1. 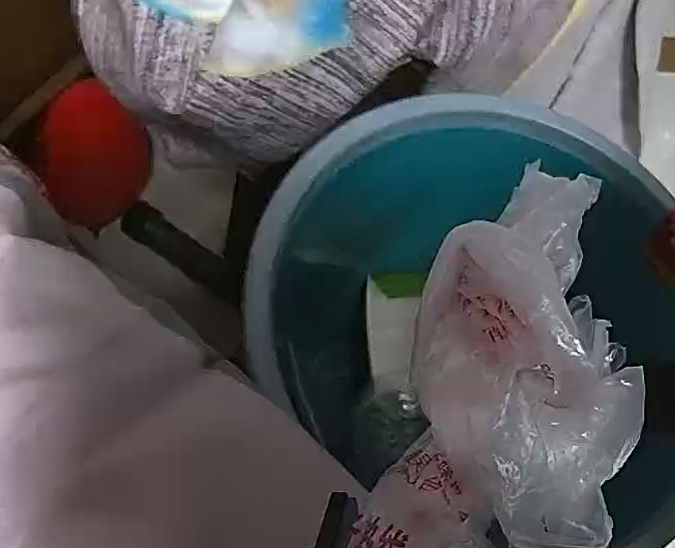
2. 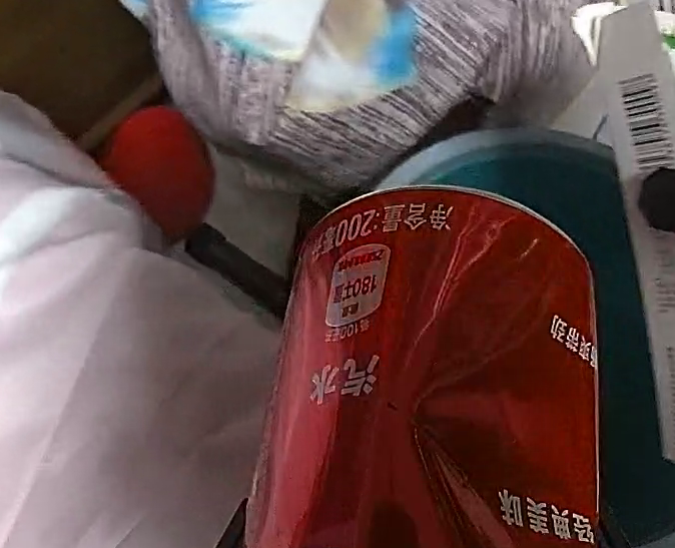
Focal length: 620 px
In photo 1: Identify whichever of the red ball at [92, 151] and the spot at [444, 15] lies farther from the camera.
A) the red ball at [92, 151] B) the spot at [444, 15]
A

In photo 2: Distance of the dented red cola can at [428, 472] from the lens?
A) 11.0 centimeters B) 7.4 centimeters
B

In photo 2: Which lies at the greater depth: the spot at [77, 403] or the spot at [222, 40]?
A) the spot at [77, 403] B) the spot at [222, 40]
B

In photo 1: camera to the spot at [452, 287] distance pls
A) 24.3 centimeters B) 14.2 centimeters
B

